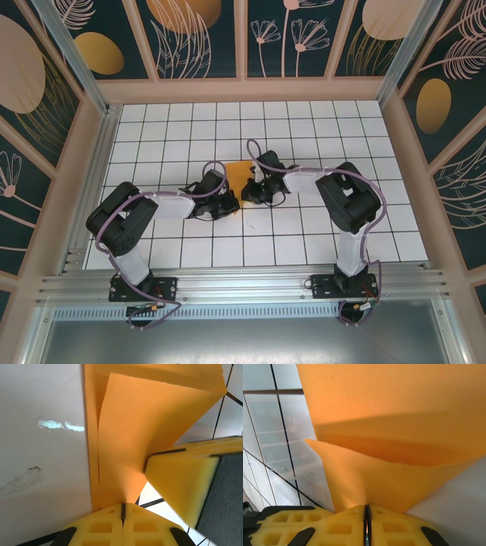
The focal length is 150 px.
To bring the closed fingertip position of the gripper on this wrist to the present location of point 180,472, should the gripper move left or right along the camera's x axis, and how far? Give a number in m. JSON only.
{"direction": "right", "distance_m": 0.027}

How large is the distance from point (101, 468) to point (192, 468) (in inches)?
1.68

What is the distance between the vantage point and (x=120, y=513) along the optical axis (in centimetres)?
7.6

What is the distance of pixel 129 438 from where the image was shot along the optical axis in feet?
0.264

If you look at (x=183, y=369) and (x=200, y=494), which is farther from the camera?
(x=183, y=369)

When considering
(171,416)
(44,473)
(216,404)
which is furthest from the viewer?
(216,404)

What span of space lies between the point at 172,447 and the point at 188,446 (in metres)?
0.011

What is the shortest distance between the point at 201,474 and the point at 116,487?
0.044 meters

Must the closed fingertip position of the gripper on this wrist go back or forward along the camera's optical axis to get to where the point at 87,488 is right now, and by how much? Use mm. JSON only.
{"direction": "back", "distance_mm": 18}

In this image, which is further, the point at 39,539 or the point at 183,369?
the point at 183,369

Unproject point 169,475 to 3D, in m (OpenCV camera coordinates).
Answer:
(0.025, 0.011, 0.078)

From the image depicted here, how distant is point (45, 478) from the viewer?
61 millimetres

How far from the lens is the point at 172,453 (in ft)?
0.286

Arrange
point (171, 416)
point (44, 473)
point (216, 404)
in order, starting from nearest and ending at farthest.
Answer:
point (44, 473)
point (171, 416)
point (216, 404)

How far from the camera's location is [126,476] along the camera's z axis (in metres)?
0.088

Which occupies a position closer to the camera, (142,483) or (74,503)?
(74,503)

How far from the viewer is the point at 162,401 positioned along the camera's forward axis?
80 mm

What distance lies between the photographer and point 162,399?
0.258 feet

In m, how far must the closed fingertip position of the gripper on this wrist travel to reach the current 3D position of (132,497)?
0.010

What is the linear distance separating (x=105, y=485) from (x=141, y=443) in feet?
0.102

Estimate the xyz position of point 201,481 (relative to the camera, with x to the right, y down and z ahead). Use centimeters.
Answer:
(3.5, 1.1, 6.4)

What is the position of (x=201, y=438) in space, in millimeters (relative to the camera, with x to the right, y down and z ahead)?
(76, -16, 140)

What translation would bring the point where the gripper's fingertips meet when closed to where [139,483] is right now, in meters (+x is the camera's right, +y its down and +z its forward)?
(0.011, -0.016, 0.004)

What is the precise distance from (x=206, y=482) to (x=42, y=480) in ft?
0.226

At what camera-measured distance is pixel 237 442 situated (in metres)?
0.085

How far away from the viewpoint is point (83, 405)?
0.064 metres

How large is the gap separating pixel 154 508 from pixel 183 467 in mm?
60
